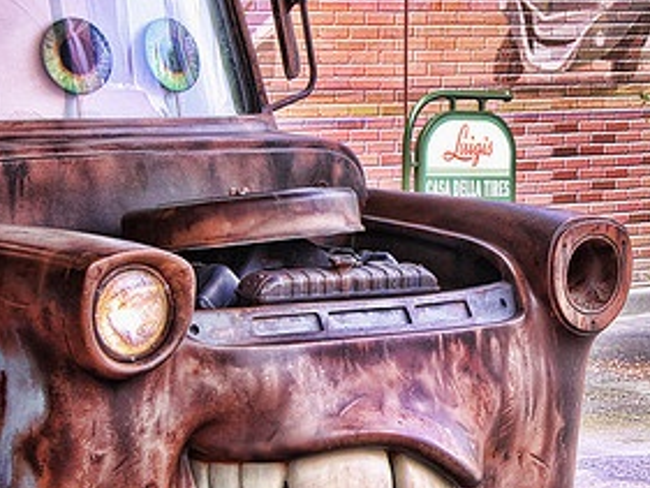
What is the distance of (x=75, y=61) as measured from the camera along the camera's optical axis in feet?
18.1

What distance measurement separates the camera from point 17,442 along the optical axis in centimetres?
436

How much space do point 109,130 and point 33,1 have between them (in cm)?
37

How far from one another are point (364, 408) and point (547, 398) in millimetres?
673

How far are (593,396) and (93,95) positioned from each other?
16.4 ft

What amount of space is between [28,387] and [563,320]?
4.62 ft

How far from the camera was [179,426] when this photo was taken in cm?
443

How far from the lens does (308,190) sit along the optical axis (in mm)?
5041

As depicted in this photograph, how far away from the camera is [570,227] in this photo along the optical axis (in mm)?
5253

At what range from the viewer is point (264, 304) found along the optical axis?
15.6 ft

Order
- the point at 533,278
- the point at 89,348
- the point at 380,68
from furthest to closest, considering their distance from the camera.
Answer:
the point at 380,68 → the point at 533,278 → the point at 89,348

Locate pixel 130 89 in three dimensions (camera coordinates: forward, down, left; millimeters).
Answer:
(5615, -394, 493)

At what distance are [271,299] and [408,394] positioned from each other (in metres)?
0.36

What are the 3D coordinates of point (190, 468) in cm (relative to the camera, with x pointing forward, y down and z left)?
(451, 46, 27)

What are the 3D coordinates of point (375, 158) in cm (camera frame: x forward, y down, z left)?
(1219, -47, -28)

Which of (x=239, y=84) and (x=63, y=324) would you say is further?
(x=239, y=84)

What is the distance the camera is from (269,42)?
11.5 m

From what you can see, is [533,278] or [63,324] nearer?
[63,324]

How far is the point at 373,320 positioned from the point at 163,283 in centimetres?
66

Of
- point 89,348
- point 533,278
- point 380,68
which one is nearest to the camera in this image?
point 89,348

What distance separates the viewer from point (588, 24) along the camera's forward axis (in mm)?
12939

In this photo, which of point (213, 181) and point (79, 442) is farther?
point (213, 181)

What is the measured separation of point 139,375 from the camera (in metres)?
4.34
